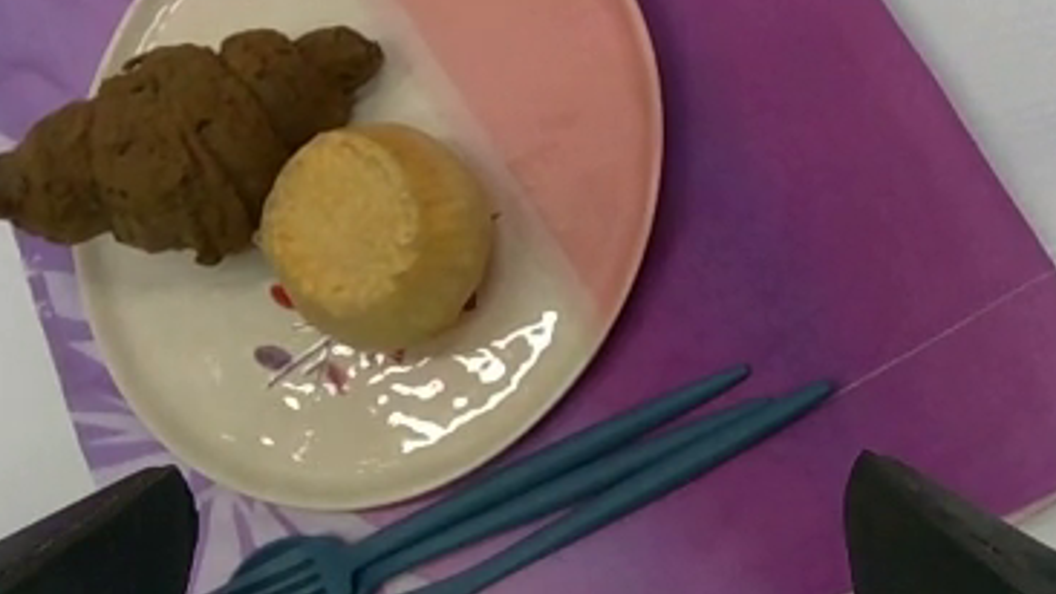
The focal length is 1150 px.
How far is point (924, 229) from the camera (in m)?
0.29
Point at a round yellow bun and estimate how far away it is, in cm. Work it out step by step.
Pixel: (373, 240)
Edges: (275, 183), (476, 284)
Size in the image = √((476 - 275)² + (284 - 183)²) = 225 px
Actual size ≈ 6.2 cm
Depth = focal length × actual size / size in the image = 1150 × 6.2 / 225 = 31.7 cm
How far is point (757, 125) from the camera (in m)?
0.31
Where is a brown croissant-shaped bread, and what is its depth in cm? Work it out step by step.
Pixel: (163, 162)
Edges: (56, 241), (366, 40)
Size in the image = √((366 - 56)² + (241 - 40)²) = 369 px
Actual size ≈ 11.1 cm
Depth = focal length × actual size / size in the image = 1150 × 11.1 / 369 = 34.6 cm
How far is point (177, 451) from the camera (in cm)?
36.0
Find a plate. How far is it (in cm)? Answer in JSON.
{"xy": [503, 12], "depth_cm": 34.0}
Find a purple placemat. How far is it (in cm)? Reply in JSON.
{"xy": [843, 240], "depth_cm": 29.7}
